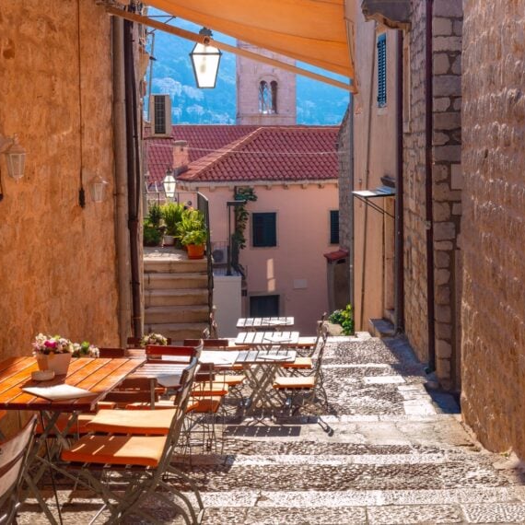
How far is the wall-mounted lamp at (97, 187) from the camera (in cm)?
953.9
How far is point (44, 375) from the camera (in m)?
5.277
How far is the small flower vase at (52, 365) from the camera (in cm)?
534.8
